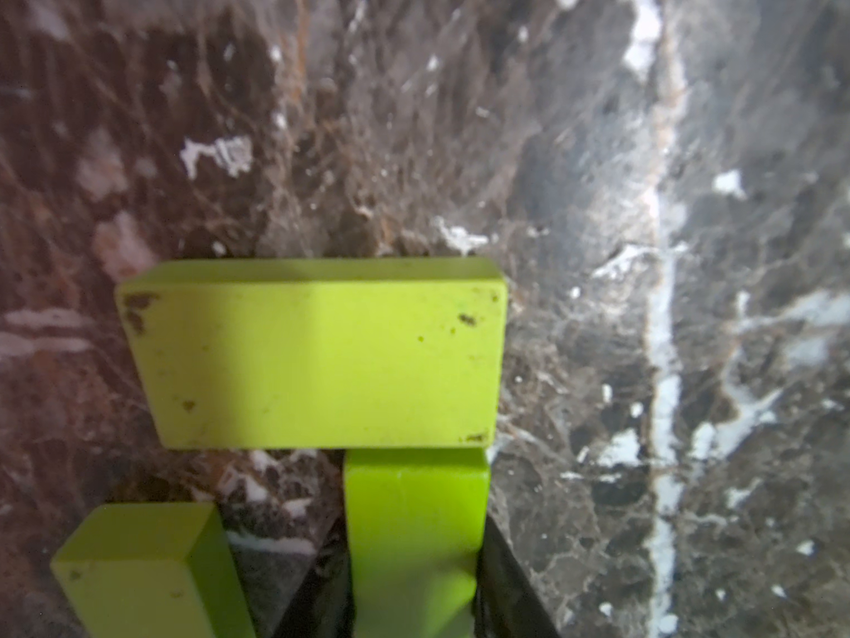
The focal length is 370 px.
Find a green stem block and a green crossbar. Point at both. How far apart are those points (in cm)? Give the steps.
Green stem block: pixel (416, 550), depth: about 7.9 cm
Green crossbar: pixel (317, 353), depth: about 6.1 cm
Gap across the image: about 4.3 cm
Depth gap = 7.9 - 6.1 = 1.8 cm
Distance = sqrt(gap across the image^2 + depth gap^2) = sqrt(4.3^2 + 1.8^2) = 4.7 cm
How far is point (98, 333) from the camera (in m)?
0.076
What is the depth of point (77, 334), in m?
0.076
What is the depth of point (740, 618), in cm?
11.0
